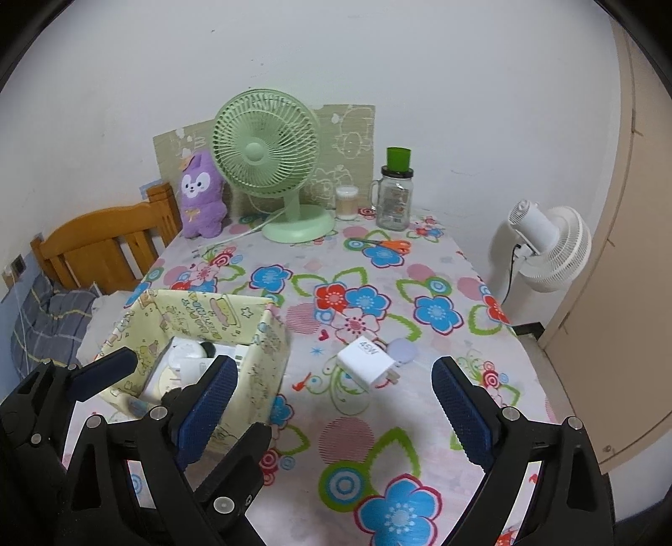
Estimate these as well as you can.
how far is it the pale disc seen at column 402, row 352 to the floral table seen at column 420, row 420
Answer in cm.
9.3 centimeters.
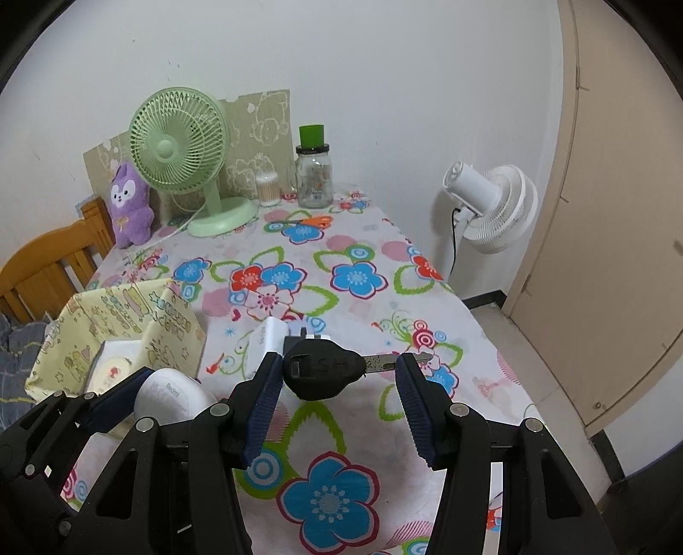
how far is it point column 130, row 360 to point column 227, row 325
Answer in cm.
14.8 centimeters.
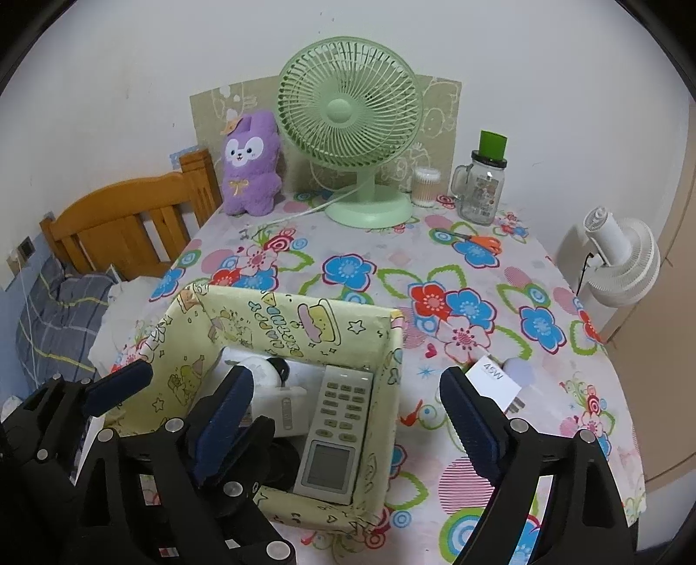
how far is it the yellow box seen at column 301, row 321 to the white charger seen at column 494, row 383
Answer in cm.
18.9 centimeters.
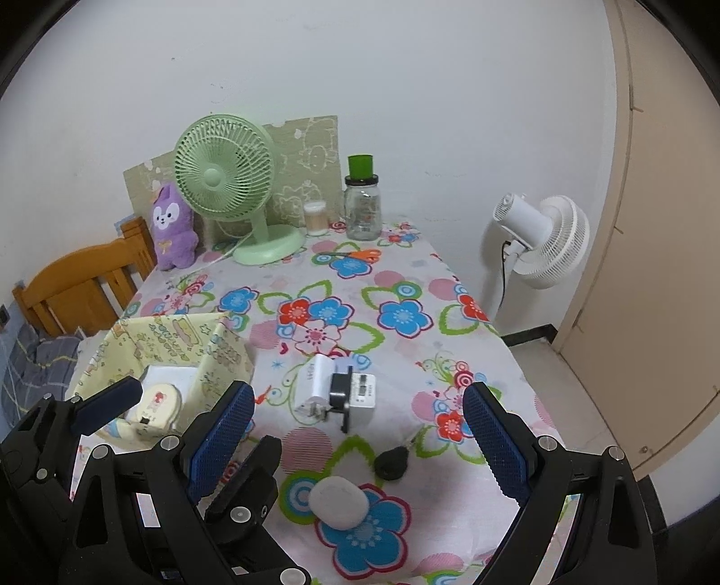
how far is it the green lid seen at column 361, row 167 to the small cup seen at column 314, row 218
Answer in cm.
17.2 centimeters.
